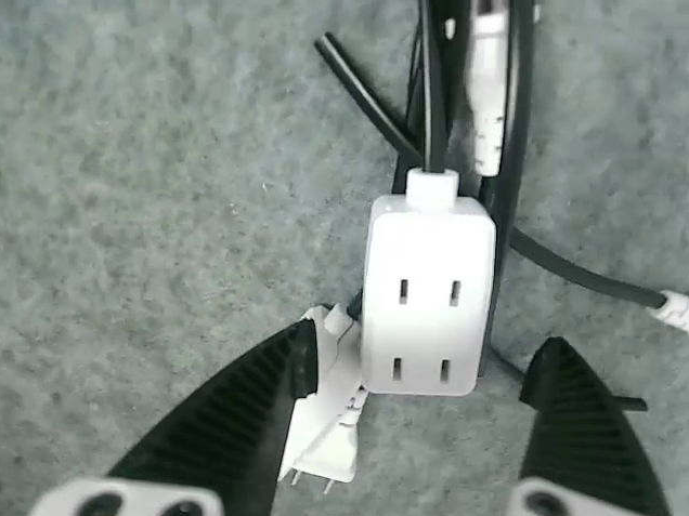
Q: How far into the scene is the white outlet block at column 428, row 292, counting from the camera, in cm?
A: 11.6 centimetres
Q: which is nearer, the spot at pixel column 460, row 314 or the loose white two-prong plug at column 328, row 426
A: the spot at pixel column 460, row 314
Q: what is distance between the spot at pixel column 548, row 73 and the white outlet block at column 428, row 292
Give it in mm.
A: 69 millimetres
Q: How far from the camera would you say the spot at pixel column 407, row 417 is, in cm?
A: 17.7 centimetres
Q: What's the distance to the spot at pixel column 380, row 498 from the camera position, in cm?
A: 19.4 centimetres
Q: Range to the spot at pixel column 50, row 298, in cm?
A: 15.4 centimetres
